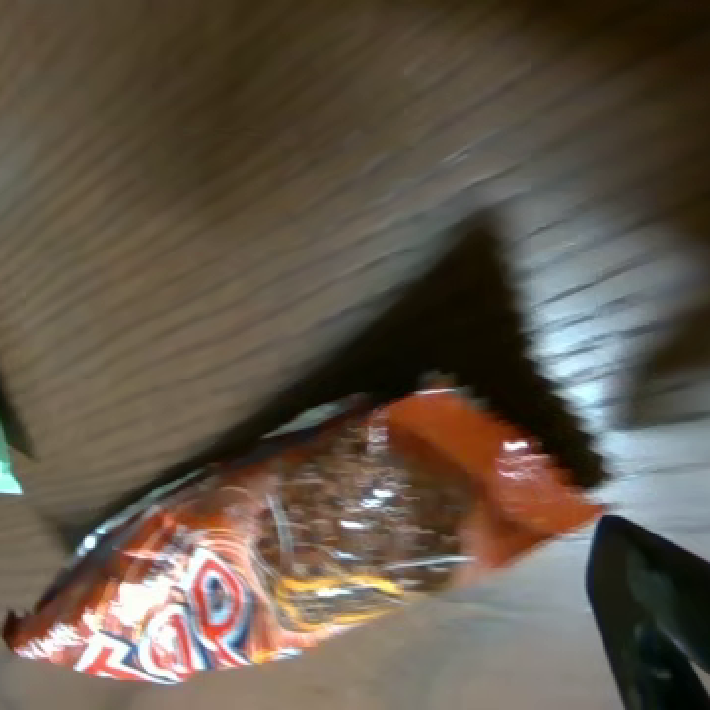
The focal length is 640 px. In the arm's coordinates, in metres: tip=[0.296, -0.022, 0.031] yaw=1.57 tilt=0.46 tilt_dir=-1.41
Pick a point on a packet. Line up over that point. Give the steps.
Packet: pixel (389, 501)
Spot straight below the gripper: (323, 503)
Offset right in the image ≈ 0.011 m
Offset up in the image ≈ 0.003 m
Image right, in the arm's axes = (cos(yaw), sin(yaw)) = (cos(1.57), sin(1.57)) = (0.001, 1.000)
Image up, in the arm's axes = (-sin(yaw), cos(yaw)) = (-1.000, 0.001)
Move = offset right × image right + offset up × image up = 0.011 × (0.001, 1.000) + 0.003 × (-1.000, 0.001) = (-0.003, 0.011) m
Target = tip + move = (0.296, -0.022) + (-0.003, 0.011) = (0.293, -0.011) m
Length of the move = √((-0.003)² + 0.011²) = 0.011 m
Lined up already (within 0.02 m)? 0.011 < 0.02, so yes
